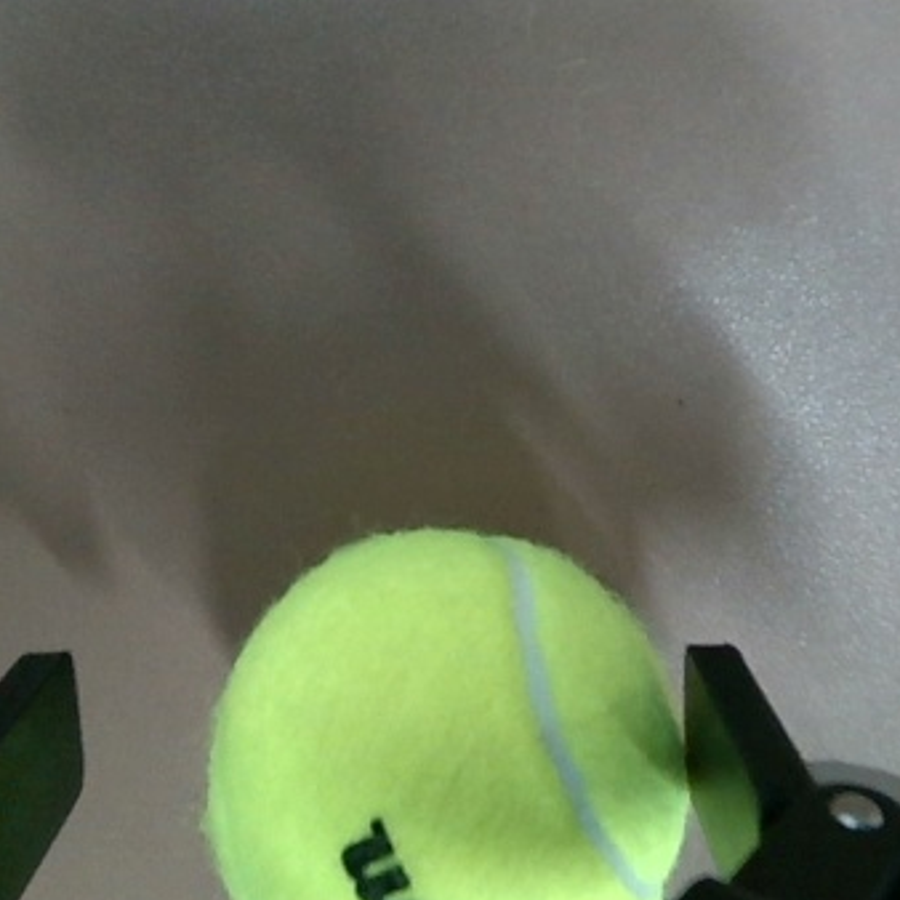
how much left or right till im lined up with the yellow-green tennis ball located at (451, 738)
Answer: 0.010 meters right
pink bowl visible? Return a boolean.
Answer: False
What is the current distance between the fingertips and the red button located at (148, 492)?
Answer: I don't see a red button.
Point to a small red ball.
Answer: No small red ball in view, so I can't say.
